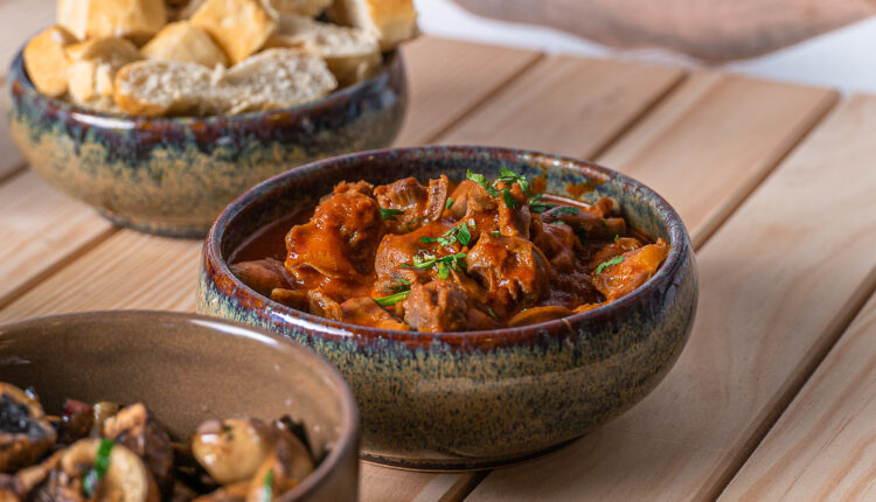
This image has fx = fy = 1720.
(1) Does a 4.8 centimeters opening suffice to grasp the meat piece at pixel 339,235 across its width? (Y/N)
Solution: Y.
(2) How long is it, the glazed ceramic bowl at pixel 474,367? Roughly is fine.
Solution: 14 centimeters.
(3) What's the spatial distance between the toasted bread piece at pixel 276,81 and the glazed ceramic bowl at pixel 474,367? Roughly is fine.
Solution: 21 centimeters.
